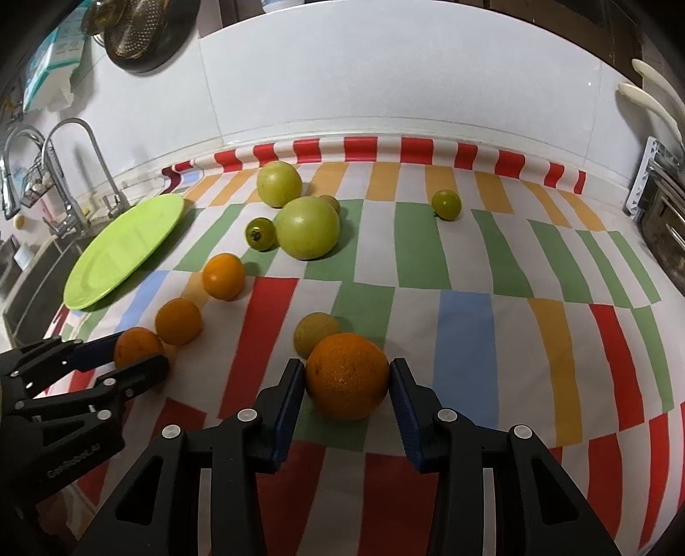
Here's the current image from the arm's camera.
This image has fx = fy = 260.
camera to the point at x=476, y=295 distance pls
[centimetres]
about 17.0 cm
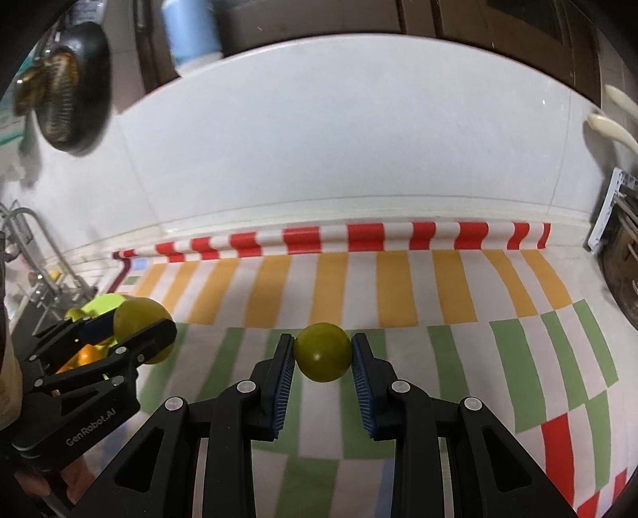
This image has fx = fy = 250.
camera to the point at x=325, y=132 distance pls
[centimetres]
about 22.3 cm
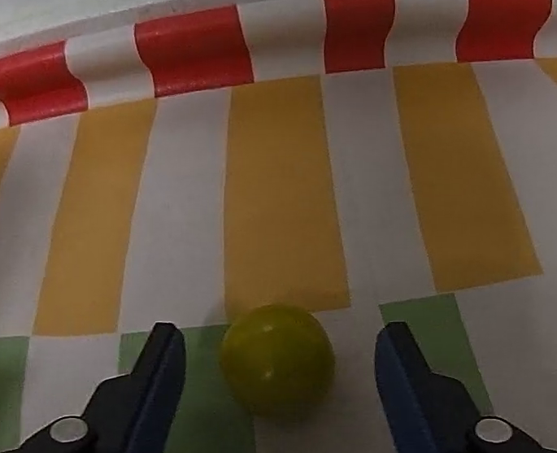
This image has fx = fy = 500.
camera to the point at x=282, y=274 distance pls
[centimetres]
about 15.5 cm
